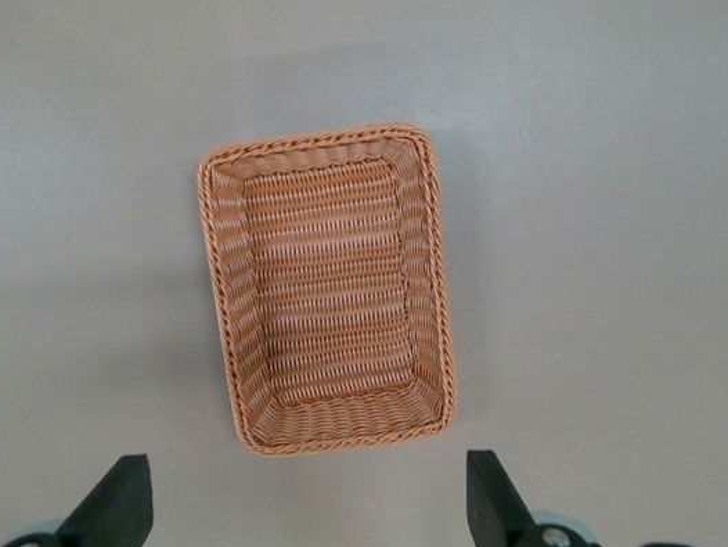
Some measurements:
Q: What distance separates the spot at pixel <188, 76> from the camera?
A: Roughly 57.2cm
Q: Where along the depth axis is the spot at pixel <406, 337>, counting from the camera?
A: Roughly 62.9cm
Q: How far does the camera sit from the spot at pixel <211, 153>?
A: Roughly 54.1cm
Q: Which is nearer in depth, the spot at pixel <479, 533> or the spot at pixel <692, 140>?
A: The spot at pixel <479, 533>
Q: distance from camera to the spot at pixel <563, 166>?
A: Roughly 60.1cm
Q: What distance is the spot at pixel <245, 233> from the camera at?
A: Roughly 59.8cm
